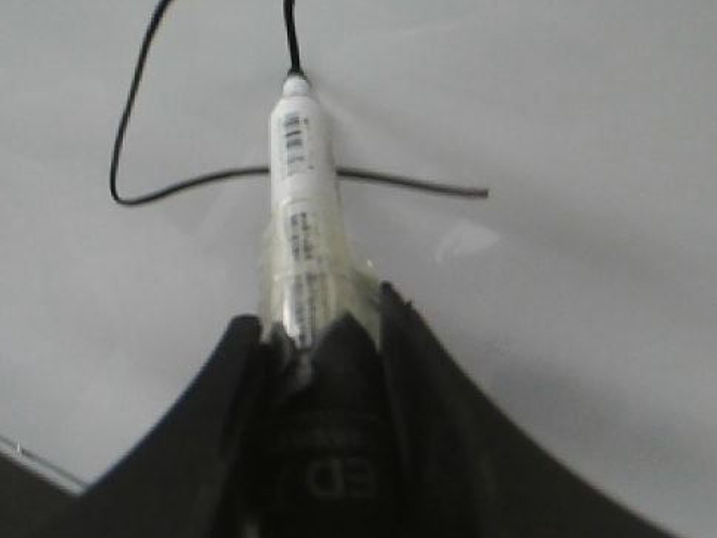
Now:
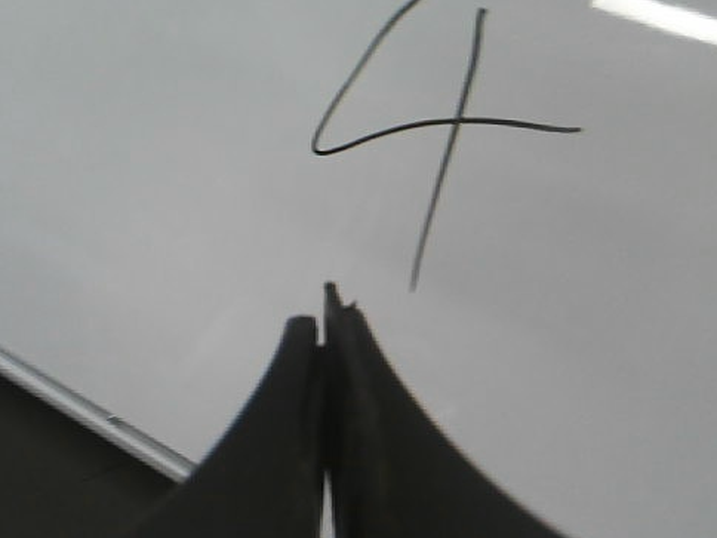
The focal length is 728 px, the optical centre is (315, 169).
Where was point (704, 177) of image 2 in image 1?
[694, 269]
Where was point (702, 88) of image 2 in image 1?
[689, 128]
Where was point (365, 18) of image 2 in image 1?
[118, 6]
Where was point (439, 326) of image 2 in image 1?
hidden
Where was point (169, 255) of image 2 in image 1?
[3, 303]
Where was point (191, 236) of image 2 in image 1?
[17, 285]
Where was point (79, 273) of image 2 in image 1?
out of view
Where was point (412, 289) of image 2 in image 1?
hidden
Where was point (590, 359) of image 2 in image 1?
hidden
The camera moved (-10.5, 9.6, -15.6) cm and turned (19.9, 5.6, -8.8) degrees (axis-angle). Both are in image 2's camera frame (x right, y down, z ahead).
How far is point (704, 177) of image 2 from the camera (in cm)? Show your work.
Same point in image 1: (694, 269)
Lens distortion: small
With the camera's turn undone = (694, 269) rotated by (-19.9, -5.6, 8.8) degrees = (608, 599)
Disparity in y = 599 - 177 = 422 px
Pixels from centre = 599 - 169 = 430 px
Depth = (focal length × move down - pixels from centre × move ahead) / disparity = (728 × 9.6 - 430 × (-15.6)) / 422 = (6988.8 - (-6708)) / 422 = 13696.8 / 422 = 32.5 cm
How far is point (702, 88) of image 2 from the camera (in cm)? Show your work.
Same point in image 1: (689, 128)
Lens distortion: small
With the camera's turn undone = (689, 128) rotated by (-19.9, -5.6, 8.8) degrees = (603, 437)
Disparity in y = 437 - 88 = 349 px
Pixels from centre = 437 - 169 = 268 px
Depth = (focal length × move down - pixels from centre × move ahead) / disparity = (728 × 9.6 - 268 × (-15.6)) / 349 = (6988.8 - (-4180.8)) / 349 = 11169.6 / 349 = 32.0 cm
